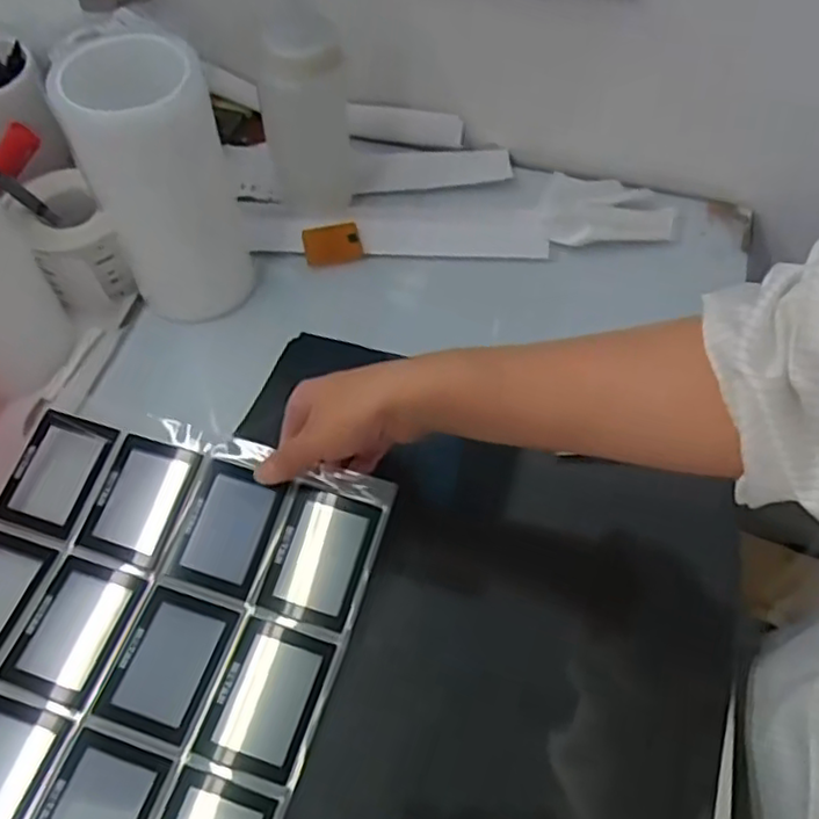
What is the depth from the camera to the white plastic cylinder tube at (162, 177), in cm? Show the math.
Edge pixels: (99, 36), (225, 314)
True span across the line of sight: about 23.6 cm
Span in pixels = sqrt((225 - 99)^2 + (314 - 36)^2) = 305 px
Focal length: about 740 px
Depth = focal length * true span / span in pixels = 740 * 23.6 / 305 = 57.3 cm
